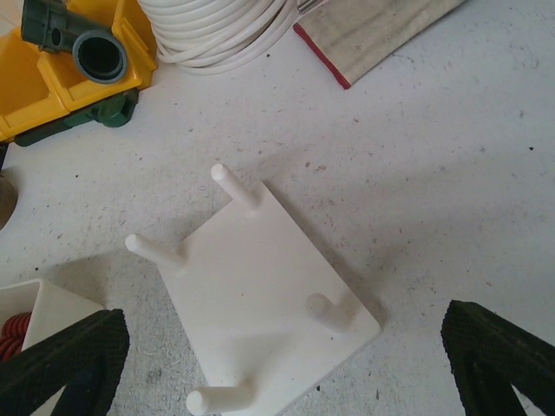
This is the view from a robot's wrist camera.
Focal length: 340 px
Question: distance from the spot at pixel (528, 45) to the spot at pixel (316, 398) (inches)? Leave out the unit.
Answer: 12.7

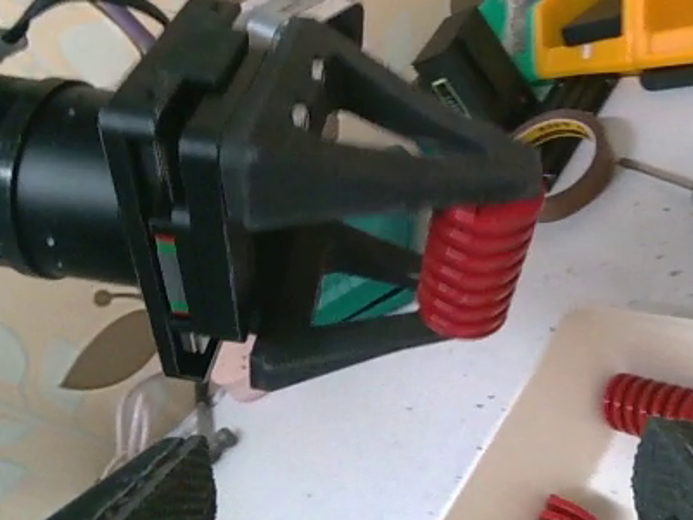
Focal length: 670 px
Question: distance from the spot at pixel (45, 145) to the spot at pixel (298, 429) (inches)? Leave out the unit.
Answer: 16.0

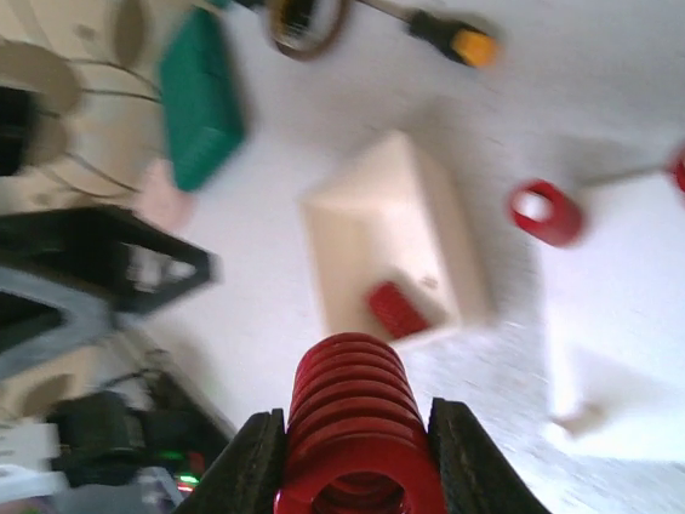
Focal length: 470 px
Question: distance from the spot at pixel (287, 341) to the spot at pixel (131, 474) (inches)? Leave out the unit.
Answer: 8.6

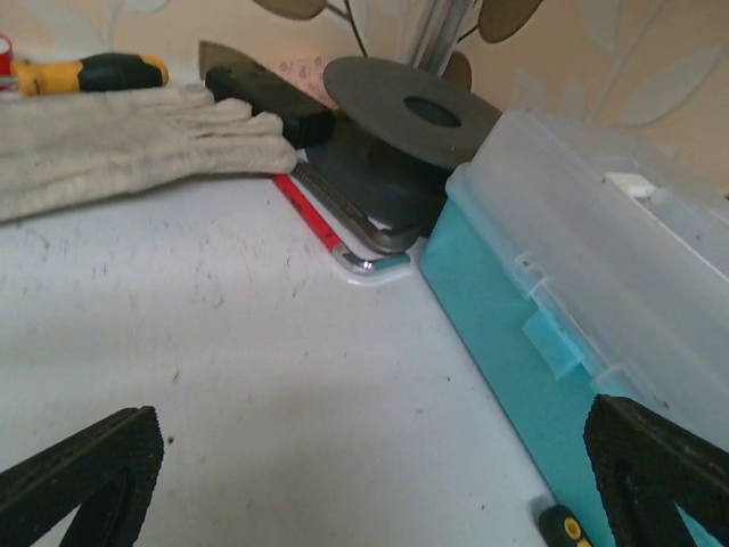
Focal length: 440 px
Question: distance from the spot at pixel (653, 241) to the spot at pixel (476, 263) (inches)? Leave out the unit.
Answer: 3.8

